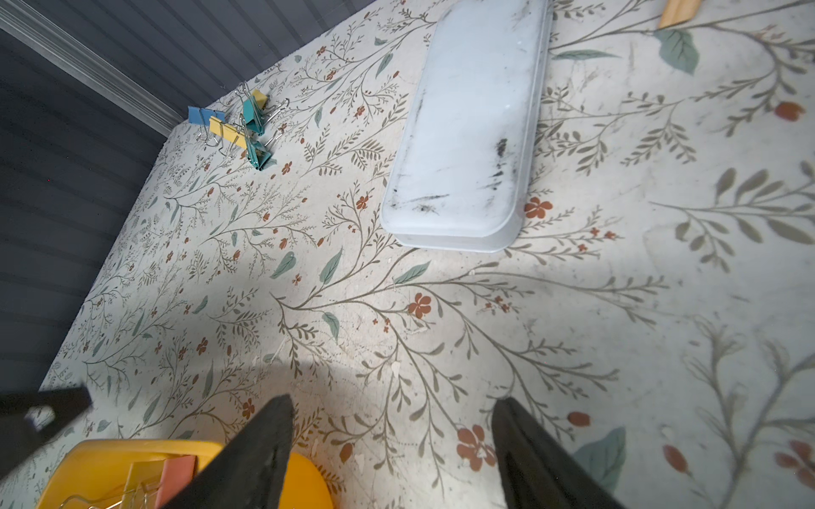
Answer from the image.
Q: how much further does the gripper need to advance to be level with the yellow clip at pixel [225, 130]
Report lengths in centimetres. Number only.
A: 35.4
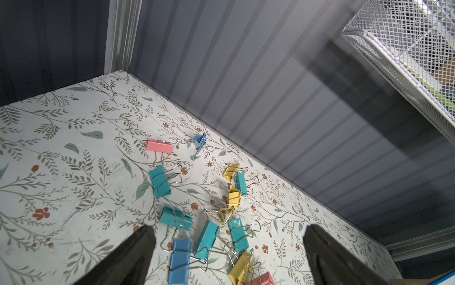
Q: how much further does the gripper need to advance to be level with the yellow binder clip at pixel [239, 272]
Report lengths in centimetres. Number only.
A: 8.4
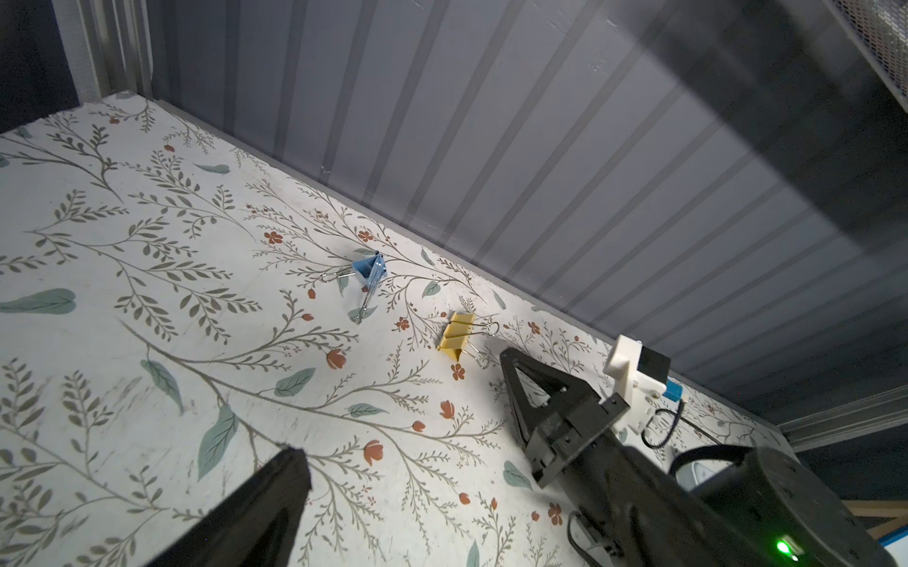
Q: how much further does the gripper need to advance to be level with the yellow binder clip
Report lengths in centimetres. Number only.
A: 19.1
